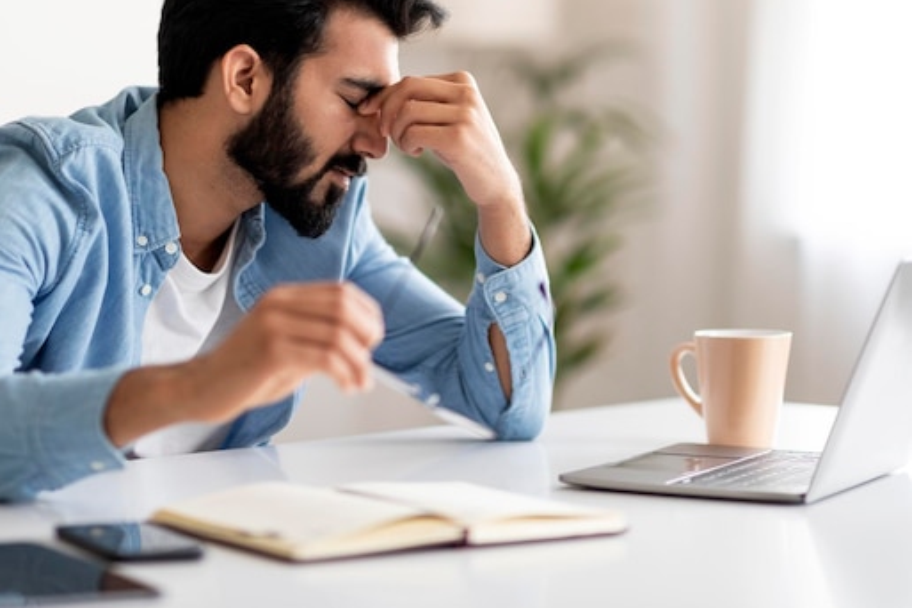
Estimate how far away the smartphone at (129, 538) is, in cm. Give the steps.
Opposite edges: (61, 540), (193, 540)
True size parallel to the image plane ~ 8.8 cm
Size in the image = 193 - 61 = 132 px
Focal length ~ 1660 px
Depth = focal length * true size / size in the image = 1660 * 8.8 / 132 = 110.7 cm
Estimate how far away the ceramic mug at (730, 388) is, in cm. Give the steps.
Opposite edges: (669, 370), (788, 370)
True size parallel to the image plane ~ 11.7 cm
Size in the image = 788 - 669 = 119 px
Depth = focal length * true size / size in the image = 1660 * 11.7 / 119 = 163.2 cm
